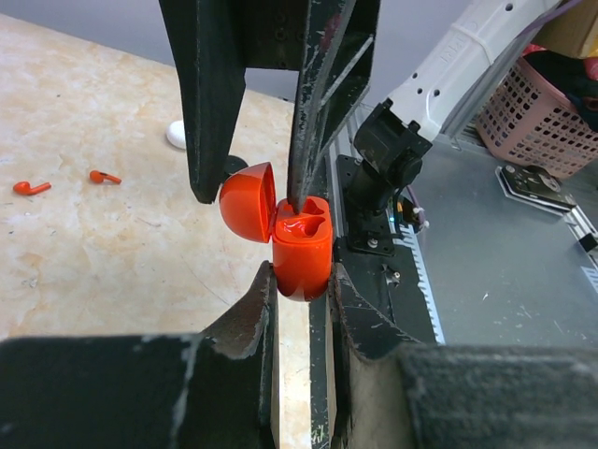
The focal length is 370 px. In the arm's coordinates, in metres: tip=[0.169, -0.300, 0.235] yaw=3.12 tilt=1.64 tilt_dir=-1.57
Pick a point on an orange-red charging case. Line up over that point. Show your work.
Orange-red charging case: at (301, 253)
Spot straight below the gripper: (306, 272)
Error right in the picture: about -0.010 m
Error up in the picture: about -0.016 m (measured in the arm's xy plane; from this camera angle, the point appears above the landing spot)
Picture right, in the arm's axes = (cos(yaw), sin(yaw)) = (cos(3.12), sin(3.12)) = (-1.000, 0.022)
Picture up, in the arm's axes = (-sin(yaw), cos(yaw)) = (-0.022, -1.000)
Move = error right * picture right + error up * picture up = -0.010 * (-1.000, 0.022) + (-0.016) * (-0.022, -1.000) = (0.010, 0.016) m
New position = tip + move = (0.169, -0.300) + (0.010, 0.016) = (0.179, -0.284) m
Distance to move = sqrt(0.010^2 + 0.016^2) = 0.019 m
Lined up before the move (within 0.02 m)? 0.019 < 0.02, so yes
